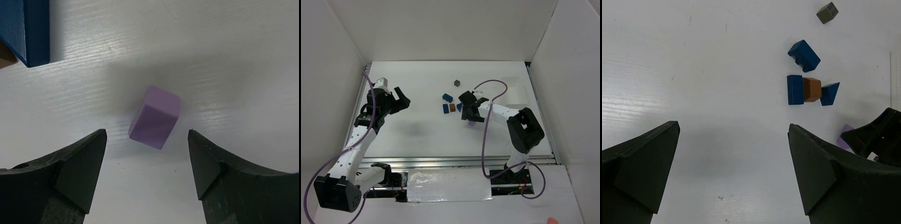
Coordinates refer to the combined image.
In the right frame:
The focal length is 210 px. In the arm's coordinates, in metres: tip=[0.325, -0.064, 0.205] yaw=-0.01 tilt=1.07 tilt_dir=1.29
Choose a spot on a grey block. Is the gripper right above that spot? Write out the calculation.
Grey block: at (827, 12)
Where the gripper would land: (683, 127)
Error right in the image ≈ 0.289 m
Error up in the image ≈ 0.252 m
Image right, in the arm's axes = (cos(yaw), sin(yaw)) = (cos(-0.01), sin(-0.01)) = (1.000, -0.010)
Image up, in the arm's axes = (-sin(yaw), cos(yaw)) = (0.010, 1.000)
Move = error right * image right + error up * image up = 0.289 * (1.000, -0.010) + 0.252 * (0.010, 1.000) = (0.292, 0.249) m
Goal = tip + move = (0.325, -0.064) + (0.292, 0.249) = (0.617, 0.185) m
Distance to move = sqrt(0.292^2 + 0.249^2) = 0.384 m
Lined up (within 0.02 m)? 0.384 >= 0.02, so no
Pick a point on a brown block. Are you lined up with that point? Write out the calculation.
Brown block: at (812, 89)
Where the gripper would land: (683, 127)
Error right in the image ≈ 0.246 m
Error up in the image ≈ 0.078 m
Image right, in the arm's axes = (cos(yaw), sin(yaw)) = (cos(-0.01), sin(-0.01)) = (1.000, -0.010)
Image up, in the arm's axes = (-sin(yaw), cos(yaw)) = (0.010, 1.000)
Move = error right * image right + error up * image up = 0.246 * (1.000, -0.010) + 0.078 * (0.010, 1.000) = (0.247, 0.076) m
Goal = tip + move = (0.325, -0.064) + (0.247, 0.076) = (0.572, 0.012) m
Distance to move = sqrt(0.247^2 + 0.076^2) = 0.258 m
Lined up (within 0.02 m)? 0.258 >= 0.02, so no
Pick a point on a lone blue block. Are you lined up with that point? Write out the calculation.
Lone blue block: at (804, 55)
Where the gripper would land: (683, 127)
Error right in the image ≈ 0.220 m
Error up in the image ≈ 0.143 m
Image right, in the arm's axes = (cos(yaw), sin(yaw)) = (cos(-0.01), sin(-0.01)) = (1.000, -0.010)
Image up, in the arm's axes = (-sin(yaw), cos(yaw)) = (0.010, 1.000)
Move = error right * image right + error up * image up = 0.220 * (1.000, -0.010) + 0.143 * (0.010, 1.000) = (0.221, 0.141) m
Goal = tip + move = (0.325, -0.064) + (0.221, 0.141) = (0.546, 0.077) m
Distance to move = sqrt(0.221^2 + 0.141^2) = 0.262 m
Lined up (within 0.02 m)? 0.262 >= 0.02, so no
